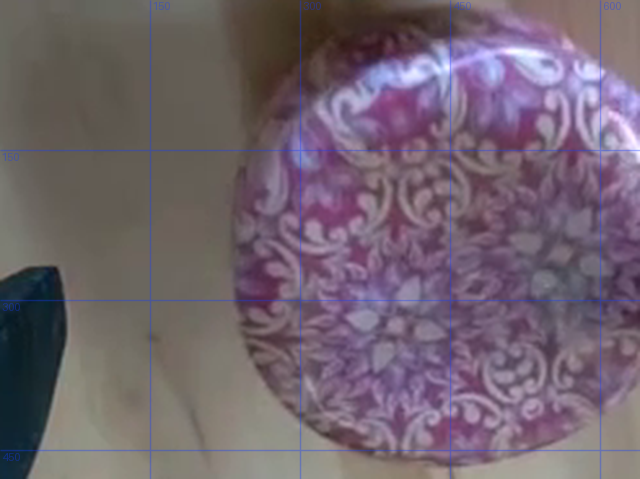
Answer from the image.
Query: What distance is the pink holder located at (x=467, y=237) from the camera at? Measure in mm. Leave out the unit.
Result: 108
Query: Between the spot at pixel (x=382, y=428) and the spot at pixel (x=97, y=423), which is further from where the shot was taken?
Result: spot at pixel (x=97, y=423)
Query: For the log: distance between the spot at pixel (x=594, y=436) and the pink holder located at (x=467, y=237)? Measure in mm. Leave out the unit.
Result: 93
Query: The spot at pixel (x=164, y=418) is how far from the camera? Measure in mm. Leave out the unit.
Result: 170
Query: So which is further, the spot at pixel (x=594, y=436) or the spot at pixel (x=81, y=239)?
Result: spot at pixel (x=594, y=436)
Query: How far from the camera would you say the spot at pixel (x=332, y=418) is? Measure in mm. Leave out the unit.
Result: 119
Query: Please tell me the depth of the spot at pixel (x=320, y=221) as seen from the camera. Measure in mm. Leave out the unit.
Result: 107
